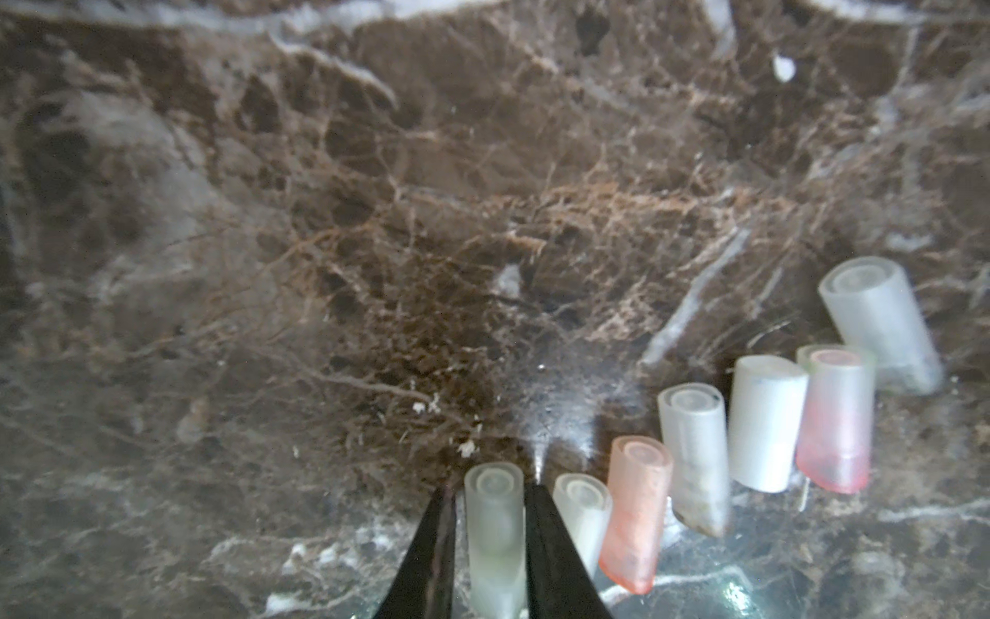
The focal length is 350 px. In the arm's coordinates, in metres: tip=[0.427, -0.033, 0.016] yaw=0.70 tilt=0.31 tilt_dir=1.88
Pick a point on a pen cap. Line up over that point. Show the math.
Pen cap: pixel (496, 540)
Spot straight below the gripper: (491, 505)
Error right in the image ≈ 0.001 m
Error up in the image ≈ -0.003 m
Image right, in the arm's axes = (cos(yaw), sin(yaw)) = (cos(0.70), sin(0.70)) = (0.765, 0.644)
Image up, in the arm's axes = (-sin(yaw), cos(yaw)) = (-0.644, 0.765)
Move = error right × image right + error up × image up = 0.001 × (0.765, 0.644) + (-0.003) × (-0.644, 0.765) = (0.003, -0.002) m
New position = tip + move = (0.427, -0.033) + (0.003, -0.002) = (0.430, -0.035) m
Distance to move = √(0.003² + (-0.002)²) = 0.004 m
Lined up before the move (within 0.02 m)? 0.004 < 0.02, so yes
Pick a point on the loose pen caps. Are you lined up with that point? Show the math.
Loose pen caps: pixel (766, 429)
Spot straight below the gripper: (491, 505)
Error right in the image ≈ 0.071 m
Error up in the image ≈ 0.021 m
Image right, in the arm's axes = (cos(yaw), sin(yaw)) = (cos(0.70), sin(0.70)) = (0.765, 0.644)
Image up, in the arm's axes = (-sin(yaw), cos(yaw)) = (-0.644, 0.765)
Move = error right × image right + error up × image up = 0.071 × (0.765, 0.644) + 0.021 × (-0.644, 0.765) = (0.041, 0.062) m
New position = tip + move = (0.427, -0.033) + (0.041, 0.062) = (0.468, 0.029) m
Distance to move = √(0.041² + 0.062²) = 0.074 m
Lined up (within 0.02 m)? 0.074 ≥ 0.02, so no
